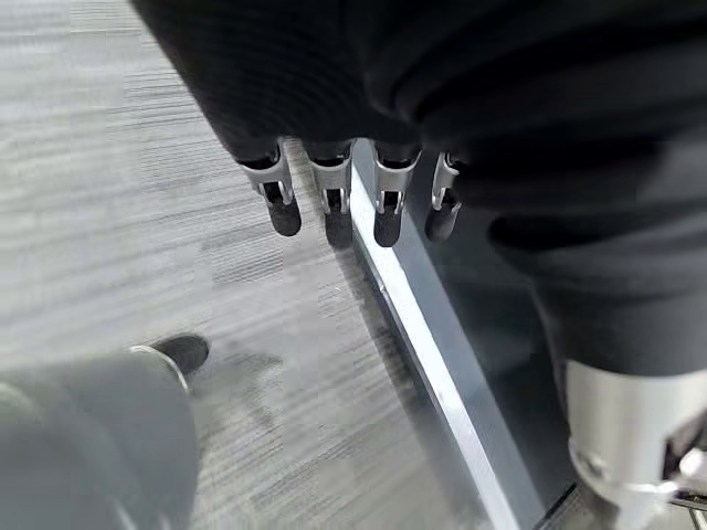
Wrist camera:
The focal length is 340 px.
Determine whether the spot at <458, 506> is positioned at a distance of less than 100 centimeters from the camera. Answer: yes
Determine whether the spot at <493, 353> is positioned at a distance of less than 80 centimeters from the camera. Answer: yes
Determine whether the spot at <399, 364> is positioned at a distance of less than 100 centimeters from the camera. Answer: yes
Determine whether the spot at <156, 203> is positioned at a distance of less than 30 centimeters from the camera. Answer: no
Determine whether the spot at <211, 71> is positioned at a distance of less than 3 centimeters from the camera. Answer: no
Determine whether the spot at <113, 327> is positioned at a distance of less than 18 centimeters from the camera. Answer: no
